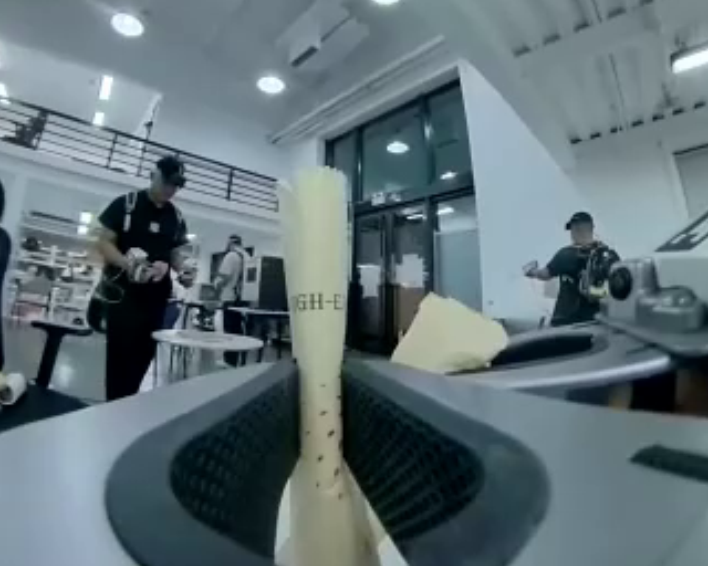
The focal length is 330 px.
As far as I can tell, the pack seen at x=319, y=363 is 0.11 metres from the camera.
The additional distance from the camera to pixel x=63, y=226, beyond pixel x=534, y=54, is 2.27 metres.
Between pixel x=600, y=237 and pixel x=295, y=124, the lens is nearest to pixel x=600, y=237.
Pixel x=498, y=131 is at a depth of 3.91 metres.
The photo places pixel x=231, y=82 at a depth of 5.55 metres.
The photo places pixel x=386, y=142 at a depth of 5.65 metres.
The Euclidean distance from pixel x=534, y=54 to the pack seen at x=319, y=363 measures 2.71 metres.
